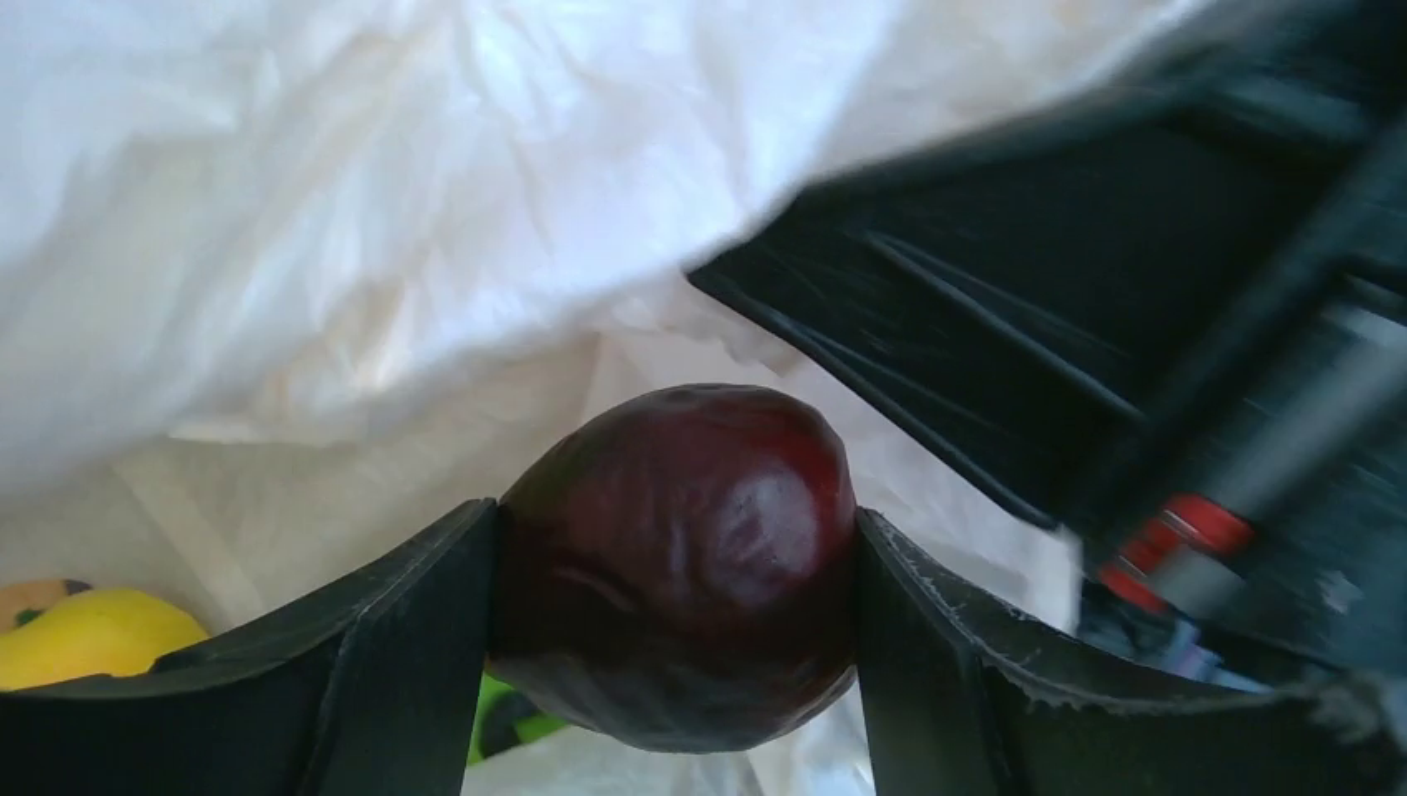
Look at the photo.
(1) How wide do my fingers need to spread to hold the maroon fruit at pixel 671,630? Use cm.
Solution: 6.4 centimeters.
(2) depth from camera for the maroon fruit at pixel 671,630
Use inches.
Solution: 4.5 inches.
